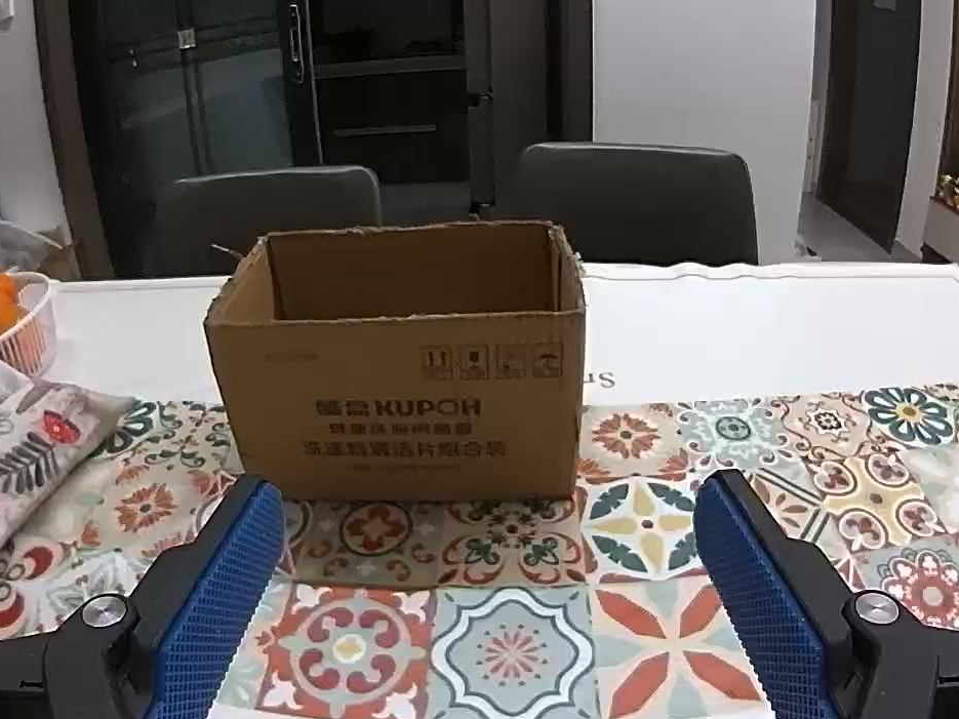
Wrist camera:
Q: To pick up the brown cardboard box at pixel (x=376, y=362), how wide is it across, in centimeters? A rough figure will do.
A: 22 centimeters
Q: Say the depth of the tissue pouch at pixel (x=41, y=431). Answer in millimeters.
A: 409 millimeters
